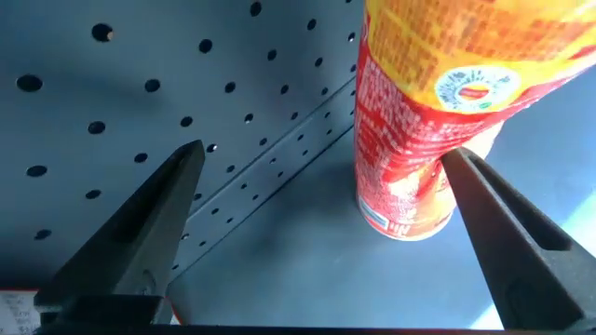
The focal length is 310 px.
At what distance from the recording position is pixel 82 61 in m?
0.090

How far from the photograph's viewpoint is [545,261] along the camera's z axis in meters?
0.074

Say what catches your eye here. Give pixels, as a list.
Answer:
- red can (424, 121)

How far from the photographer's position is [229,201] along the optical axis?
0.671 feet

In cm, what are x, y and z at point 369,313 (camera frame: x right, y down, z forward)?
(4.5, 9.1, 19.3)

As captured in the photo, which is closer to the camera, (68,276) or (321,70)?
(68,276)

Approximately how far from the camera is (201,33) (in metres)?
0.110

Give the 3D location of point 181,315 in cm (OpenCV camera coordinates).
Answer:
(-8.4, 10.4, 21.6)

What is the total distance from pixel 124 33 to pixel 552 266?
0.134m

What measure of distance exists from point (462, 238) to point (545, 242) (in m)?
0.129

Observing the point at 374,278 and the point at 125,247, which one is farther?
the point at 374,278

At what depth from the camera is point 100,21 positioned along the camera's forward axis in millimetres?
87

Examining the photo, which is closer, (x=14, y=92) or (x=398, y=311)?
(x=14, y=92)

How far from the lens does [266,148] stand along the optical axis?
192 millimetres

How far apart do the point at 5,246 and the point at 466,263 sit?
237mm

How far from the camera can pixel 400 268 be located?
20.1cm

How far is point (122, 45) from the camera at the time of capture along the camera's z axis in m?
0.095

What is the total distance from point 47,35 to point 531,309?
0.146 m
